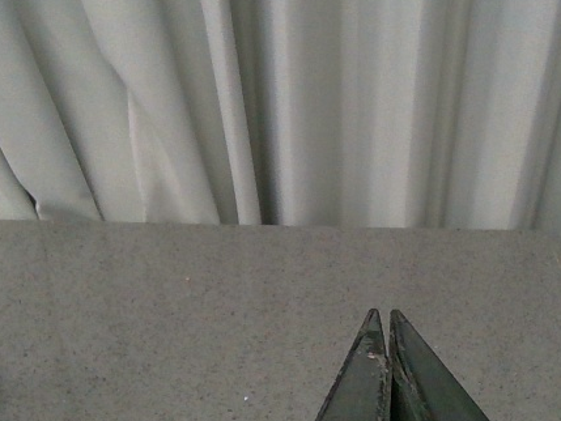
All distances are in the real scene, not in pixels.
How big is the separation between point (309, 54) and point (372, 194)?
7.88 inches

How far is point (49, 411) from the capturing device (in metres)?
0.443

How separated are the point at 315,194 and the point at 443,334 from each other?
0.262 meters

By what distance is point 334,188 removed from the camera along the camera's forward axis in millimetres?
701

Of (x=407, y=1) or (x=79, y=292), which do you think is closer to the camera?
(x=407, y=1)

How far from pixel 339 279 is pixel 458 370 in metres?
0.166

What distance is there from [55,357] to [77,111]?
301 mm

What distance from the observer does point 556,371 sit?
1.440ft

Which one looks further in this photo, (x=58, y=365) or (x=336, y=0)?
(x=336, y=0)

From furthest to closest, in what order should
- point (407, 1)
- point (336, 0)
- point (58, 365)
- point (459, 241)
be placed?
point (459, 241) > point (336, 0) > point (407, 1) > point (58, 365)

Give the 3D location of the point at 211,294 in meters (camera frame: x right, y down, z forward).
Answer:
(-0.072, 0.089, 0.560)

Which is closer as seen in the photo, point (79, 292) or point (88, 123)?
point (79, 292)

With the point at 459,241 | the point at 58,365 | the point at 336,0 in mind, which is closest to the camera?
the point at 58,365

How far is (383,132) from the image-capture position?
2.027ft

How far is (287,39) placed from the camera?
55.1cm

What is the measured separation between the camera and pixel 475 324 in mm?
496

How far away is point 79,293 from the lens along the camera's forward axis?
0.574 m

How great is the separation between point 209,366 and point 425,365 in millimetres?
418

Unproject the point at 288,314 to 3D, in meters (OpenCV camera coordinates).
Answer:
(0.009, 0.104, 0.526)

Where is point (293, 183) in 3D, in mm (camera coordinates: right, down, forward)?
(17, -33, 649)

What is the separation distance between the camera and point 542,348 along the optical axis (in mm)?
464

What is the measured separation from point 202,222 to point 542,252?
0.423 m

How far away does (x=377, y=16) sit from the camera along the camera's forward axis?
562mm
